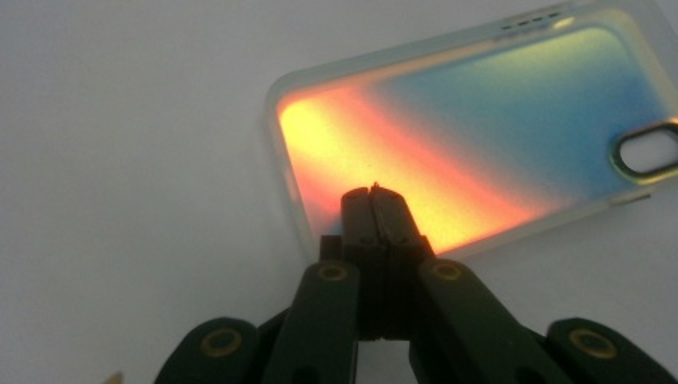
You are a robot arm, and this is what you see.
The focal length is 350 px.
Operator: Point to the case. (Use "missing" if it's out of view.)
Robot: (480, 136)
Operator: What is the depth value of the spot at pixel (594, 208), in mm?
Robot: 147mm or so.
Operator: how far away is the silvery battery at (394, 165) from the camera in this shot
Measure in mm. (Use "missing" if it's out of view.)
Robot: missing
